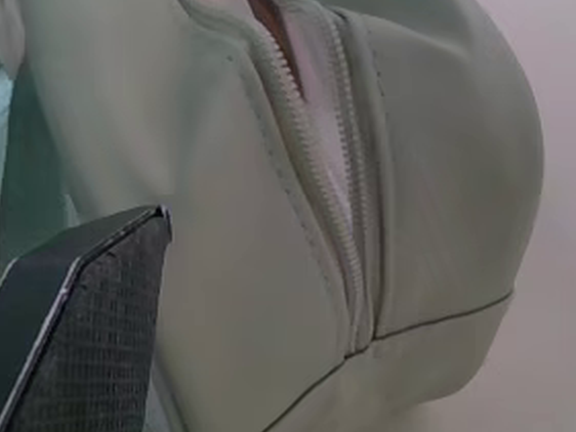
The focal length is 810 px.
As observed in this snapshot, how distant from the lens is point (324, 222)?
153 millimetres

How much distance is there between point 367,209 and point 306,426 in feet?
0.172

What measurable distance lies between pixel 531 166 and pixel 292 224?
0.169ft

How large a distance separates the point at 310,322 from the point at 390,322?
0.019 m

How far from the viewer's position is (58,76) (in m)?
0.150

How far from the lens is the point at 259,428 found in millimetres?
165

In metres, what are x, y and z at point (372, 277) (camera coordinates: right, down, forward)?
(0.017, 0.012, 0.161)

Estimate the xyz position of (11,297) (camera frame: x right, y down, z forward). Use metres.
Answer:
(-0.025, 0.007, 0.074)

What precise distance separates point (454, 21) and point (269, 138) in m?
0.044

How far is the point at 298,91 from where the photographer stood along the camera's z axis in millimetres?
153

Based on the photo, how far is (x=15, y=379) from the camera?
0.210ft

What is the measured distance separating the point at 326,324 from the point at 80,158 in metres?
0.057

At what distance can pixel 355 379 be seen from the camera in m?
0.175

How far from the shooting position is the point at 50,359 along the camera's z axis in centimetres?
6.8

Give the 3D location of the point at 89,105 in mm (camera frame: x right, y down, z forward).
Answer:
(-35, -20, 147)

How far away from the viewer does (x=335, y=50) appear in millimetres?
147

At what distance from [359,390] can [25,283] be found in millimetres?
116

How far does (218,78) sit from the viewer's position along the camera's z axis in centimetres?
14.9
